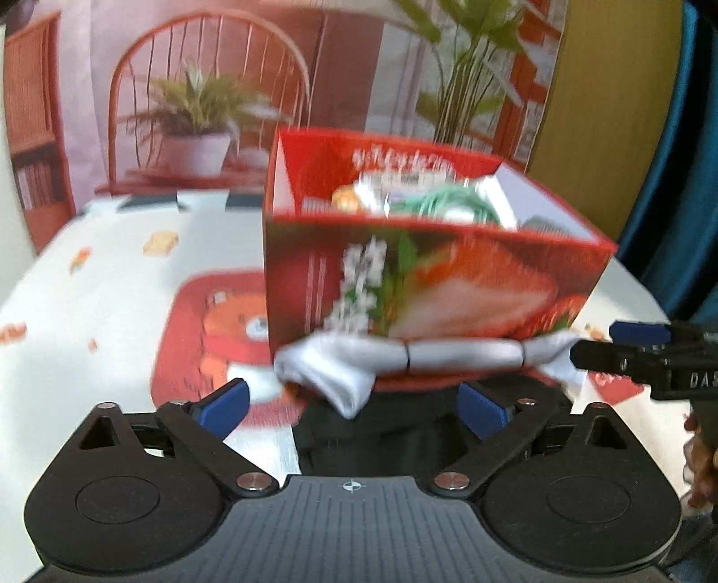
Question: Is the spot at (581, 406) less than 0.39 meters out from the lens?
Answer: Yes.

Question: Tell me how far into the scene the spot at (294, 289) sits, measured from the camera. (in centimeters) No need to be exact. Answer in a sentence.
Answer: Seen from the camera, the spot at (294, 289) lies at a depth of 21 centimeters.

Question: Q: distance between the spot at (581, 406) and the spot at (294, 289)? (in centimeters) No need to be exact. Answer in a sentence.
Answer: The spot at (294, 289) lies at a distance from the spot at (581, 406) of about 28 centimeters.

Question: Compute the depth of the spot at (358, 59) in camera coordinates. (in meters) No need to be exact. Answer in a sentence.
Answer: The camera is separated from the spot at (358, 59) by 0.50 meters.

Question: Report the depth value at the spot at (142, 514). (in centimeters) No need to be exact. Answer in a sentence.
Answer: Measured from the camera, the spot at (142, 514) is 4 centimeters away.

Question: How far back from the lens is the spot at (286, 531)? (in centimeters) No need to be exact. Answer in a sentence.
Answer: Along the camera's viewing axis, the spot at (286, 531) is 5 centimeters out.

